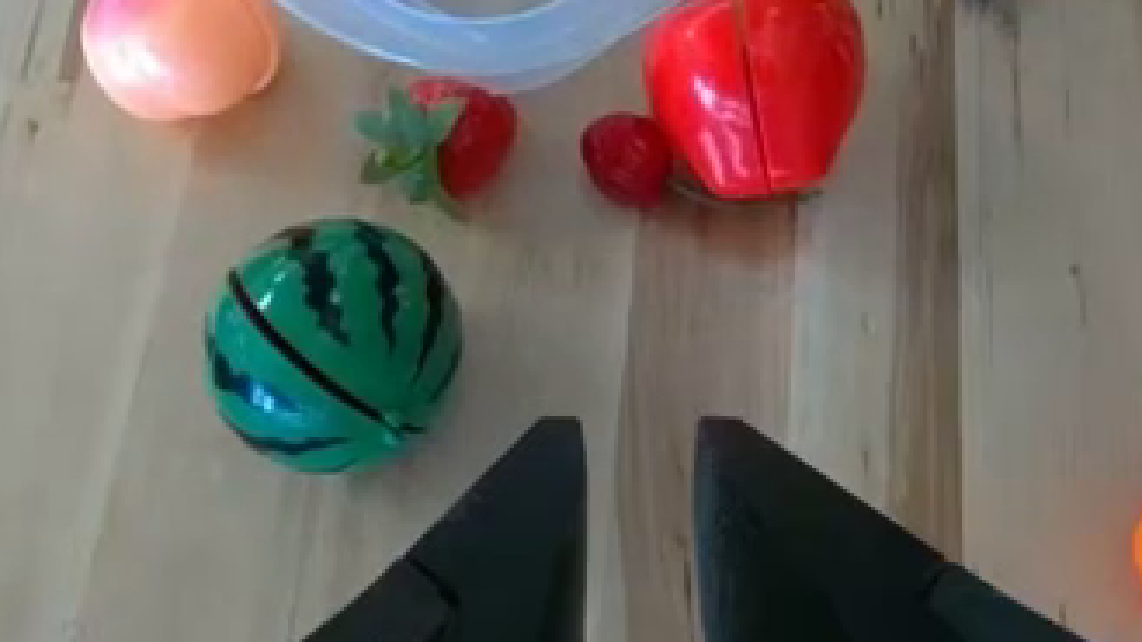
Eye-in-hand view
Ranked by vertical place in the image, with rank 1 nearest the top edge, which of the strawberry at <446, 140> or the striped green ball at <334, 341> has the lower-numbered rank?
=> the strawberry
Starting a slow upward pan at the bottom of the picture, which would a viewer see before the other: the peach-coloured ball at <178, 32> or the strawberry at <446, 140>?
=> the strawberry
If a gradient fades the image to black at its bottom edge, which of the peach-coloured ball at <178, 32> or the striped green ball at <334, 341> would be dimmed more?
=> the striped green ball
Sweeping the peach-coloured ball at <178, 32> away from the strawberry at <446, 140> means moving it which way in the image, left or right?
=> left
